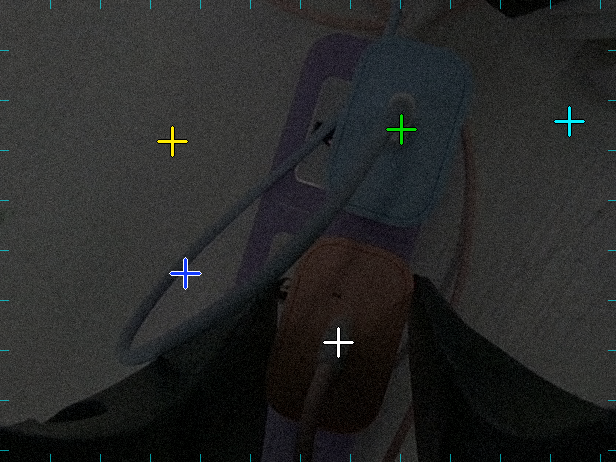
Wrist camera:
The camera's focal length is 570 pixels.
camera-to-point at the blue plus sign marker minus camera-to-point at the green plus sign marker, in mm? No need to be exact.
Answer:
Approx. 85 millimeters
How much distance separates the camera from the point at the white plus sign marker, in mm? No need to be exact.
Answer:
Approx. 123 millimeters
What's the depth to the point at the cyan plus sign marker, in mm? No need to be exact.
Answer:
Approx. 189 millimeters
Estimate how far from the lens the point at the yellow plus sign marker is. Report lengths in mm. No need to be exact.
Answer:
Approx. 210 millimeters
